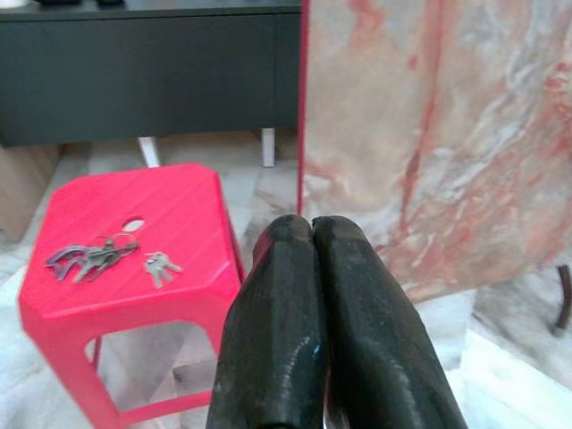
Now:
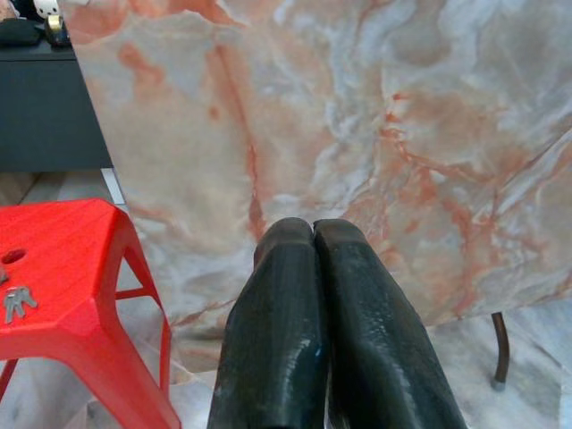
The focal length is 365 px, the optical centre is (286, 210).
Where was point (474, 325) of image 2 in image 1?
[527, 280]
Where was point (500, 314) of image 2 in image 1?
[565, 266]
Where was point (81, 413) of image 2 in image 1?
[168, 377]
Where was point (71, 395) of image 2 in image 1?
[152, 362]
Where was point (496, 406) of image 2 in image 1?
[558, 350]
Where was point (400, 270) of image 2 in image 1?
[511, 223]
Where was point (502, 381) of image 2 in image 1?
[562, 327]
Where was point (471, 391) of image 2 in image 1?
[533, 339]
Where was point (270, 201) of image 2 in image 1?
[429, 155]
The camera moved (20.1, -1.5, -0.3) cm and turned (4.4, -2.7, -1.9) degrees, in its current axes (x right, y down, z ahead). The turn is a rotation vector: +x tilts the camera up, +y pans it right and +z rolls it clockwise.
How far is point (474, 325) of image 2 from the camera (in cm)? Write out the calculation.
In image 1: (527, 280)
Lens distortion: small
Without the rotation = (527, 280) rotated by (-4.4, 2.7, 1.9) degrees = (554, 321)
Disparity in x = 554 - 474 = 80 px
Pixels from centre = 554 - 286 = 268 px
Depth = (focal length * move right - pixels from centre * move ahead) / disparity = (365 * 20.1 - 268 * (-0.3)) / 80 = (7336.5 - (-80.4)) / 80 = 7416.9 / 80 = 92.7 cm
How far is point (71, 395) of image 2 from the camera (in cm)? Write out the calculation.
In image 1: (152, 362)
Lens distortion: small
Without the rotation = (152, 362) rotated by (-4.4, 2.7, 1.9) degrees = (161, 389)
Disparity in x = 161 - 71 = 90 px
Pixels from centre = 161 - 286 = -125 px
Depth = (focal length * move right - pixels from centre * move ahead) / disparity = (365 * 20.1 - (-125) * (-0.3)) / 90 = (7336.5 - 37.5) / 90 = 7299 / 90 = 81.1 cm
